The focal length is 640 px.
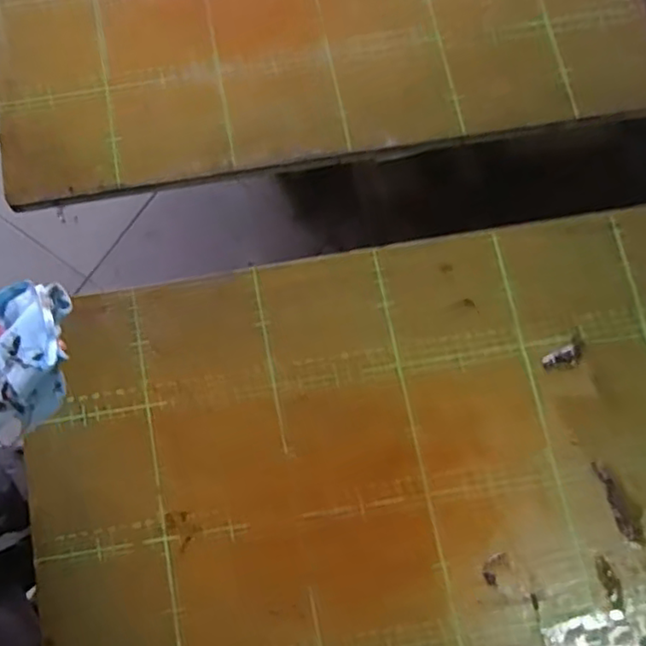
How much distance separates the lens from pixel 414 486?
0.51 m

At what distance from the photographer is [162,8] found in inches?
22.10

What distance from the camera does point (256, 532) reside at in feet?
1.59

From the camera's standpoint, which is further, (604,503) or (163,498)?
(604,503)

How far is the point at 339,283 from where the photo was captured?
1.700 ft

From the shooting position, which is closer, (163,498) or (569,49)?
(163,498)

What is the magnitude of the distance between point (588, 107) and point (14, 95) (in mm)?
494

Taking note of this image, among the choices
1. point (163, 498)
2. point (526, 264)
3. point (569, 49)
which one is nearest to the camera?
point (163, 498)

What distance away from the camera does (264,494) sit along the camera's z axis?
48.7 centimetres

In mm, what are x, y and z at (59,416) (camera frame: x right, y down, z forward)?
(-205, 72, 477)

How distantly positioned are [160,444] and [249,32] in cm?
36.6

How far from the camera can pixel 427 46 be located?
0.59 meters

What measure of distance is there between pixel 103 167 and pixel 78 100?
2.59 inches

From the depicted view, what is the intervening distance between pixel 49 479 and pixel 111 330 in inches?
4.78

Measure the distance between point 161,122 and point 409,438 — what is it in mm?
337

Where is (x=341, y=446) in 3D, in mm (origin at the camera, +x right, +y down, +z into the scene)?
(11, 94, 504)

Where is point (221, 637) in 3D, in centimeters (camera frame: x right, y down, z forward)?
(-7.6, 22.7, 46.8)

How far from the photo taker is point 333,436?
505 millimetres

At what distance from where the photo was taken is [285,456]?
49.5 centimetres

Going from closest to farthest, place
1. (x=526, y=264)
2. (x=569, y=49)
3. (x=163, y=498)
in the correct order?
(x=163, y=498), (x=526, y=264), (x=569, y=49)

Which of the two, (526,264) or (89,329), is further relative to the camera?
(526,264)

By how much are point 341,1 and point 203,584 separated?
1.639 ft

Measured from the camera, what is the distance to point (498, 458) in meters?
0.53
